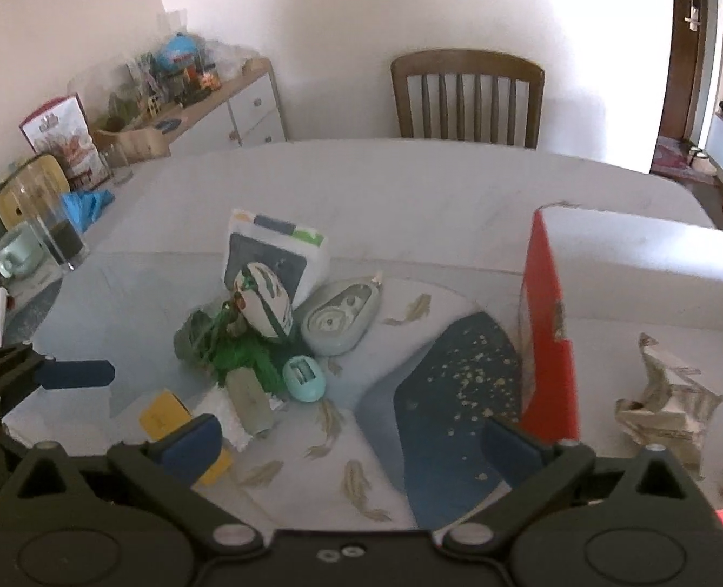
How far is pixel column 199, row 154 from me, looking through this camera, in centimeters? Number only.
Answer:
71.5
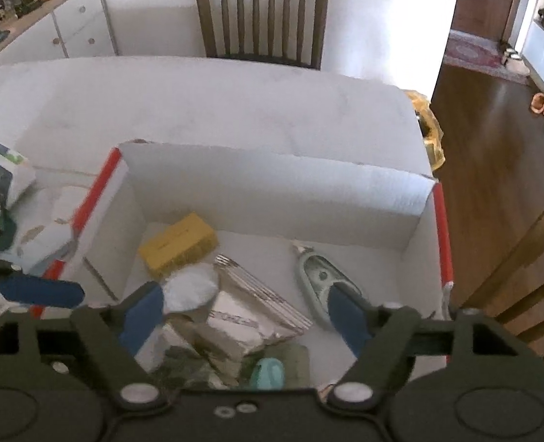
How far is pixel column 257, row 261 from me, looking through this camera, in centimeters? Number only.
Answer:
35.1
